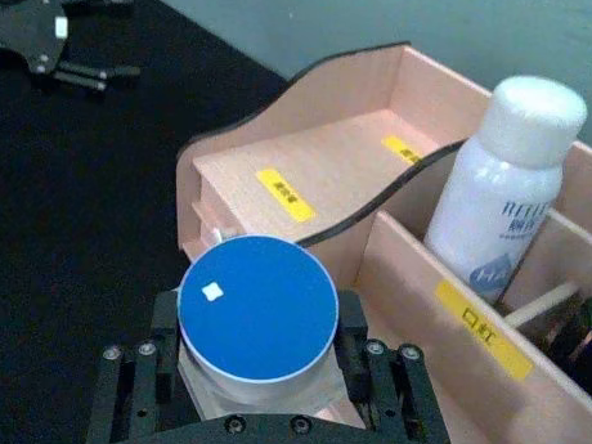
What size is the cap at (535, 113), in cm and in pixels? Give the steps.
Actual size ≈ 3.8 cm
Edge pixels: (516, 163), (549, 80)
Size in pixels = √((549 − 516)² + (163 − 80)²) = 89 px
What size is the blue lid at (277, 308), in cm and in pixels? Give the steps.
Actual size ≈ 4.6 cm
Edge pixels: (179, 308), (337, 308)
Size in pixels = 337 − 179 = 158 px
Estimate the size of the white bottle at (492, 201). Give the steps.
Actual size ≈ 9.8 cm
Edge pixels: (453, 271), (558, 83)
Size in pixels = √((558 − 453)² + (271 − 83)²) = 215 px
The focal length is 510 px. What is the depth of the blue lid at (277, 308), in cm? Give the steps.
Distance = focal length × actual size / size in pixels = 510 × 4.6 / 158 = 14.8 cm
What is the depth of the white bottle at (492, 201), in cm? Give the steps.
Distance = focal length × actual size / size in pixels = 510 × 9.8 / 215 = 23.2 cm
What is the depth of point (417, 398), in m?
0.122
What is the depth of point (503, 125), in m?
0.207
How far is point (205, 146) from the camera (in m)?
0.337
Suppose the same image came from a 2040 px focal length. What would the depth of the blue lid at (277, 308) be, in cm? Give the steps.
Distance = focal length × actual size / size in pixels = 2040 × 4.6 / 158 = 59.4 cm
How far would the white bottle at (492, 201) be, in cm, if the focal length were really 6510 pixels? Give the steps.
Distance = focal length × actual size / size in pixels = 6510 × 9.8 / 215 = 296.7 cm
